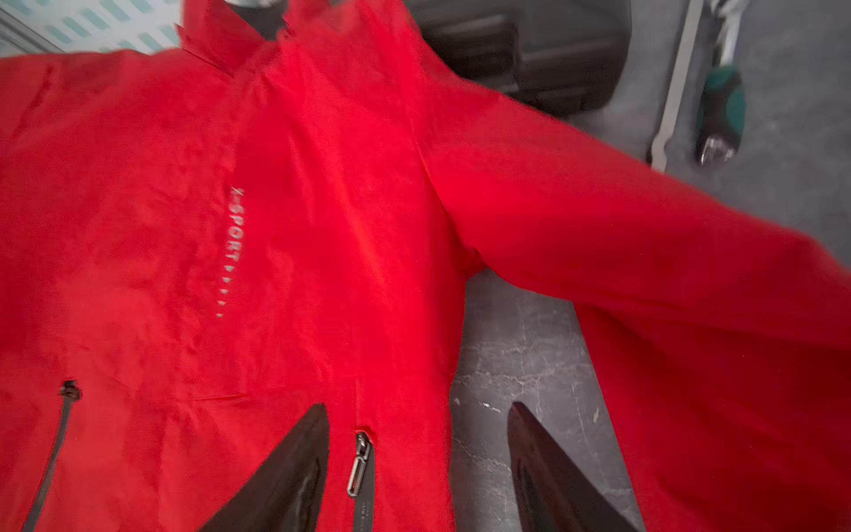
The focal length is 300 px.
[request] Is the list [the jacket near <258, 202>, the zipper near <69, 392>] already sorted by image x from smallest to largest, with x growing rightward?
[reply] no
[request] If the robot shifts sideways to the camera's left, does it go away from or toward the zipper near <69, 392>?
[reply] toward
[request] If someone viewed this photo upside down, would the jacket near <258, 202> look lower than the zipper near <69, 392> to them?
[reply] yes
